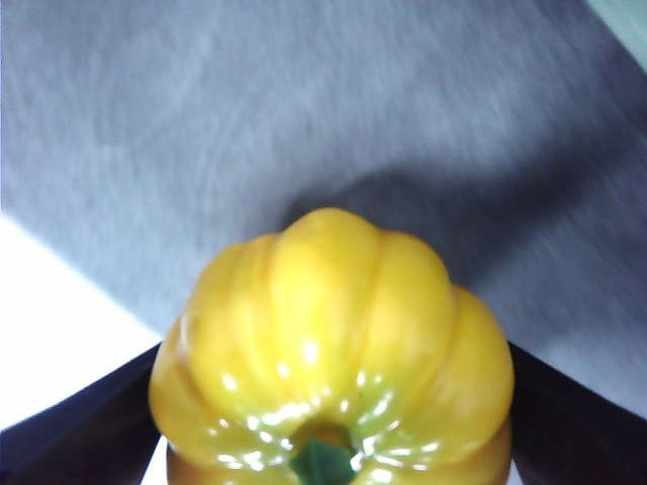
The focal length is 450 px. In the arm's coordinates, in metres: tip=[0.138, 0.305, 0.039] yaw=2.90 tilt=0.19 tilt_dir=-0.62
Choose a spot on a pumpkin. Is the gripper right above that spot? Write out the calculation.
Pumpkin: pixel (334, 343)
Where the gripper would land: (335, 350)
Gap right in the picture ≈ 0.005 m
Gap up in the picture ≈ 0.024 m
Picture right, in the arm's axes = (cos(yaw), sin(yaw)) = (cos(2.90), sin(2.90)) = (-0.971, 0.239)
Picture up, in the arm's axes = (-sin(yaw), cos(yaw)) = (-0.239, -0.971)
Move = gap right * picture right + gap up * picture up = 0.005 * (-0.971, 0.239) + 0.024 * (-0.239, -0.971) = (-0.011, -0.022) m
New position = tip + move = (0.138, 0.305) + (-0.011, -0.022) = (0.127, 0.283) m
Length of the move = sqrt((-0.011)^2 + (-0.022)^2) = 0.025 m
Lined up (within 0.02 m)? 0.025 >= 0.02, so no
